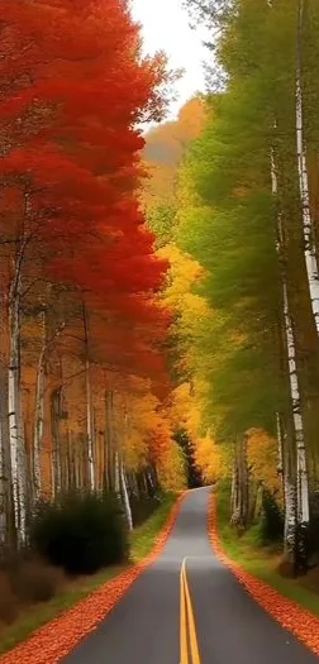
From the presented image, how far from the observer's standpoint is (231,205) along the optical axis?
70.6ft

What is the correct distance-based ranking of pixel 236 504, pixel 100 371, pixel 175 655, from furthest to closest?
pixel 236 504 → pixel 100 371 → pixel 175 655

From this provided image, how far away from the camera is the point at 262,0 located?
17.7 meters

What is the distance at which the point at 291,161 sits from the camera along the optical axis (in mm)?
19260

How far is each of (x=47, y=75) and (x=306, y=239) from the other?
597 cm

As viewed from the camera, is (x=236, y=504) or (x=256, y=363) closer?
(x=256, y=363)

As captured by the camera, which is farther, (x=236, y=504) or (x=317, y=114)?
(x=236, y=504)

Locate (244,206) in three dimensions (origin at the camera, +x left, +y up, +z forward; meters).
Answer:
(-2.16, 3.16, 20.94)

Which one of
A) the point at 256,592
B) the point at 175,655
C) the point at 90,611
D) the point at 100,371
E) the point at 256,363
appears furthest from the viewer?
the point at 100,371

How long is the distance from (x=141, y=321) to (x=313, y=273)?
11383 mm

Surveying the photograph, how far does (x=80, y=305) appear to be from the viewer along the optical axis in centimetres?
2563

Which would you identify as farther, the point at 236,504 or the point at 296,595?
the point at 236,504

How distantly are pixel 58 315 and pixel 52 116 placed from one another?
395 inches

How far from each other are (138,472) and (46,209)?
4142 centimetres

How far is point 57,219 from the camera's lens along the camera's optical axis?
1697cm

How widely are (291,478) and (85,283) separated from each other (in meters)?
8.36

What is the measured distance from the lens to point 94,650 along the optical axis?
1144cm

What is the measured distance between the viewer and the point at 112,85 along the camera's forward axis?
16.7 m

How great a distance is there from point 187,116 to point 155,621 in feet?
194

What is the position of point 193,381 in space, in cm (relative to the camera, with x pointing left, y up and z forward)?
(-166, -244, 4052)

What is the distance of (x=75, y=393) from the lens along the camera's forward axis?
33942 millimetres

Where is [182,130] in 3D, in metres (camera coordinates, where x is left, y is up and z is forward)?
(-1.98, 17.00, 70.32)

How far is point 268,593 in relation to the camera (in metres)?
18.7
